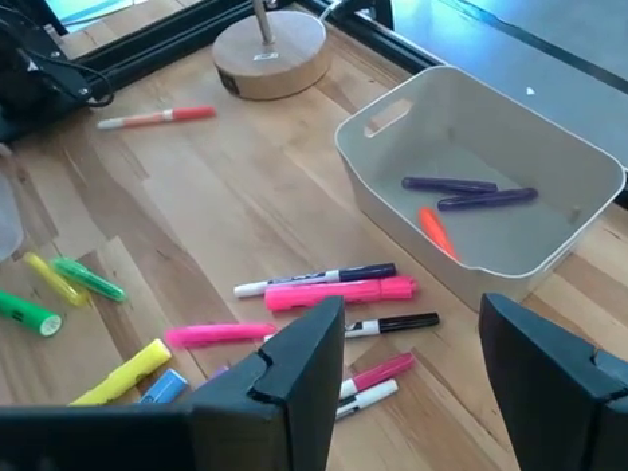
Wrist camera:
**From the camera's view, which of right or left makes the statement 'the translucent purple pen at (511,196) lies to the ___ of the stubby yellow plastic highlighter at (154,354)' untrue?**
Left.

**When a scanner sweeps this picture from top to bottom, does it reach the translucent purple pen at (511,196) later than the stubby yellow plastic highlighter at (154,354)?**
No.

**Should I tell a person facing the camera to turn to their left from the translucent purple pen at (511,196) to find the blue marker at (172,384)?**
No.

